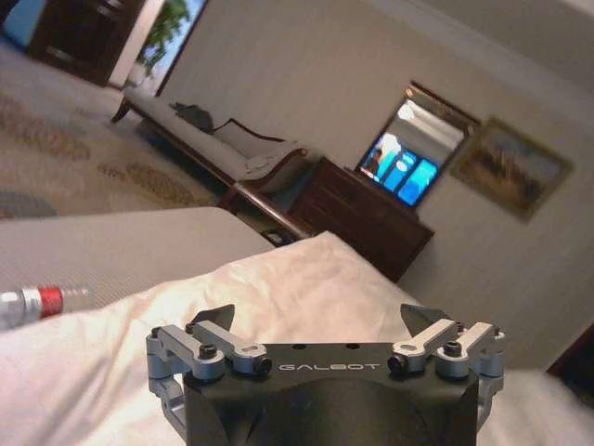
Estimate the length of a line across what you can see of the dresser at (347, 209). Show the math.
True span: about 111.1 cm
Endpoints: (306, 185), (418, 253)
Apparent span = sqrt((418 - 306)^2 + (253 - 185)^2) = 131 px
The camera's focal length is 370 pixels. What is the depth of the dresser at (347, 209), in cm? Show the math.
Distance = focal length * true span / apparent span = 370 * 111.1 / 131 = 313.8 cm
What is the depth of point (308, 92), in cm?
365.4
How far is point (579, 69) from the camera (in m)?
2.75
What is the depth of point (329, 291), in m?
1.11
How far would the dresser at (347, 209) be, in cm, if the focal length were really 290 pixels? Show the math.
Distance = focal length * true span / apparent span = 290 * 111.1 / 131 = 245.9 cm
